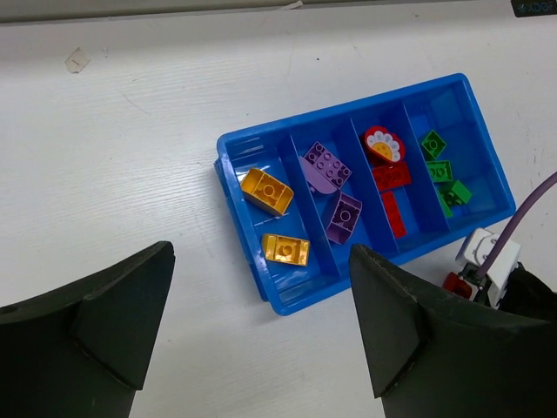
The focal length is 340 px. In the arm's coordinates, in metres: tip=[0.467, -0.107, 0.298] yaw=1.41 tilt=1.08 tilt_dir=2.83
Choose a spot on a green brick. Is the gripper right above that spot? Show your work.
Green brick: at (432, 144)
Spot straight below the gripper: (207, 264)
Gap right in the image ≈ 0.317 m
Gap up in the image ≈ 0.176 m
Image right, in the arm's axes = (cos(yaw), sin(yaw)) = (cos(1.41), sin(1.41)) = (0.160, 0.987)
Image up, in the arm's axes = (-sin(yaw), cos(yaw)) = (-0.987, 0.160)
Move = gap right · image right + gap up · image up = 0.317 · (0.160, 0.987) + 0.176 · (-0.987, 0.160) = (-0.123, 0.341) m
Target = tip + move = (0.467, -0.107) + (-0.123, 0.341) = (0.344, 0.234) m
Length of the move = √((-0.123)² + 0.341²) = 0.363 m
Lined up (within 0.02 m)? 0.363 ≥ 0.02, so no
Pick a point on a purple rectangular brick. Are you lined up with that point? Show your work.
Purple rectangular brick: at (341, 215)
Spot straight below the gripper: (207, 264)
Gap right in the image ≈ 0.162 m
Gap up in the image ≈ 0.062 m
Image right, in the arm's axes = (cos(yaw), sin(yaw)) = (cos(1.41), sin(1.41)) = (0.160, 0.987)
Image up, in the arm's axes = (-sin(yaw), cos(yaw)) = (-0.987, 0.160)
Move = gap right · image right + gap up · image up = 0.162 · (0.160, 0.987) + 0.062 · (-0.987, 0.160) = (-0.035, 0.170) m
Target = tip + move = (0.467, -0.107) + (-0.035, 0.170) = (0.432, 0.063) m
Length of the move = √((-0.035)² + 0.170²) = 0.174 m
Lined up (within 0.02 m)? 0.174 ≥ 0.02, so no
